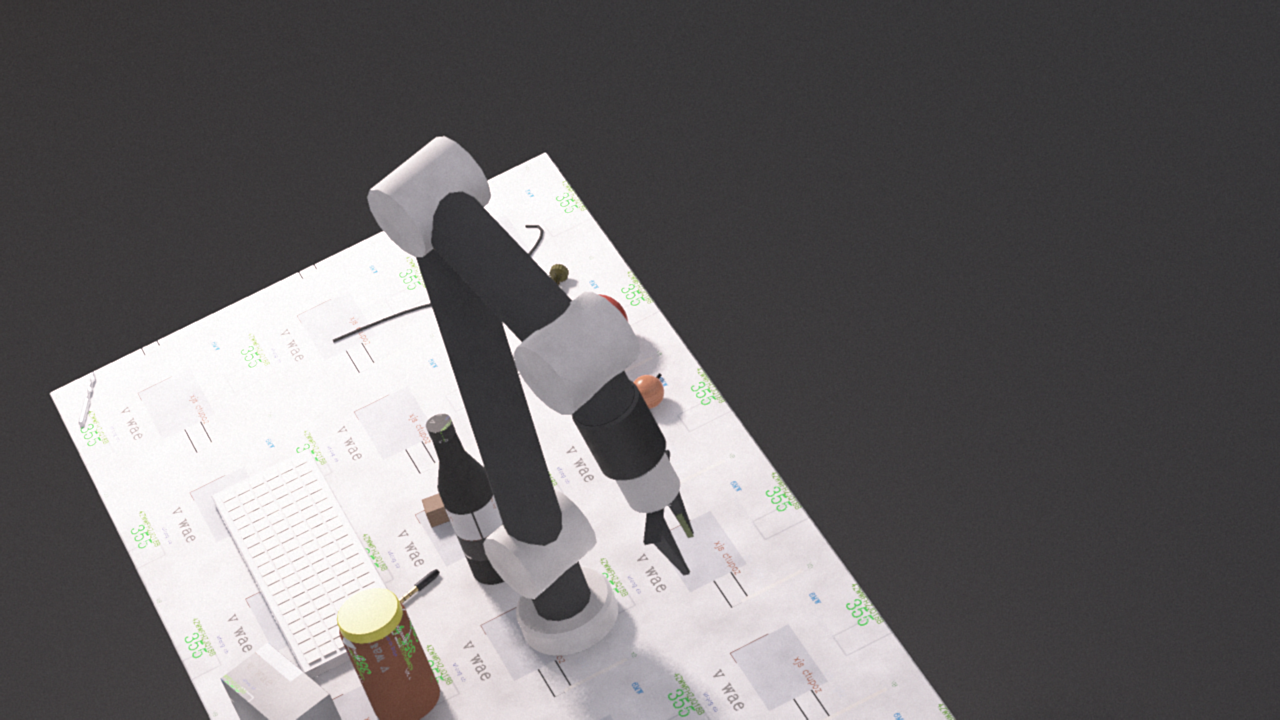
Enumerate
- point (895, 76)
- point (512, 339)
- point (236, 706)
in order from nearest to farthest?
point (236, 706), point (512, 339), point (895, 76)

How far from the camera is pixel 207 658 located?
15.395 ft

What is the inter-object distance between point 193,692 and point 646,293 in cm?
134.2

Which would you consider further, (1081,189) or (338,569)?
(1081,189)

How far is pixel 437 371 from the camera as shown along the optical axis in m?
4.959

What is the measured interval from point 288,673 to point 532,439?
0.415 metres

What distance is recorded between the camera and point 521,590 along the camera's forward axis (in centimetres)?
449.6

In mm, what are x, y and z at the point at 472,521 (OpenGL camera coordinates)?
(-188, -182, -4588)

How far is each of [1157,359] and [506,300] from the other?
83.92 inches

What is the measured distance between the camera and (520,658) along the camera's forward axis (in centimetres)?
455.6

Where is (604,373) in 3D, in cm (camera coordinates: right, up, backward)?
(-3.5, -1.3, -398.5)

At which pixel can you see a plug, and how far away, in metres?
[421, 584], 4.675 metres

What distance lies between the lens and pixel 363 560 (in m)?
4.723

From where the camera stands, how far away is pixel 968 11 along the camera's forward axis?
6.682 meters

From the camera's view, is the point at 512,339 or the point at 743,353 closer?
the point at 512,339

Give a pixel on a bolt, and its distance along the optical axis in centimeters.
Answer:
(559,273), 500.9 centimeters

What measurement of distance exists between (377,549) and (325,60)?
2436 millimetres

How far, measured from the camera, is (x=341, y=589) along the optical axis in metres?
4.697

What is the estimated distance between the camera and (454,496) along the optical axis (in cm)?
456.6
